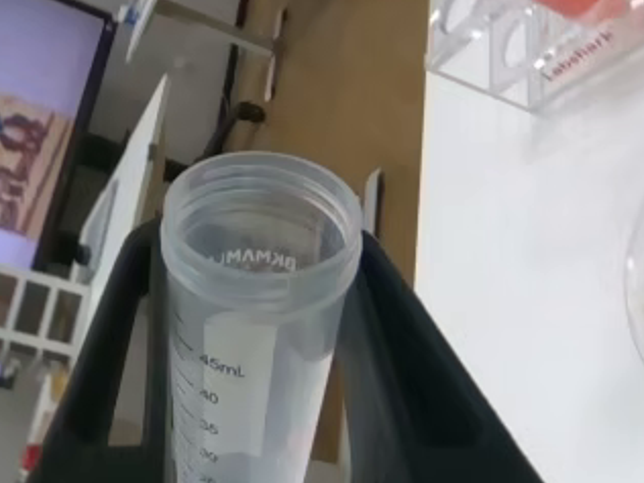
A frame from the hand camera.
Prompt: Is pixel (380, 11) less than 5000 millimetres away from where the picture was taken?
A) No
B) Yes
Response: B) Yes

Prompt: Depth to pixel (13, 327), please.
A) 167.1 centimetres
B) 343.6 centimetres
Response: A) 167.1 centimetres

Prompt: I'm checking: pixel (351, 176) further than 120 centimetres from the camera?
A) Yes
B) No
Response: A) Yes

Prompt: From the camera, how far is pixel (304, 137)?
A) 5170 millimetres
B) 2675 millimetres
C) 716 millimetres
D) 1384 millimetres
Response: B) 2675 millimetres

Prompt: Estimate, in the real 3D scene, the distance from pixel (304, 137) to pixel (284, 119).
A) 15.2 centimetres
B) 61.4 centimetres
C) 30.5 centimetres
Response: C) 30.5 centimetres

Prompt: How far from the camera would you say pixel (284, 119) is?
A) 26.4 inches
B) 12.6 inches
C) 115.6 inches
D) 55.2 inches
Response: C) 115.6 inches

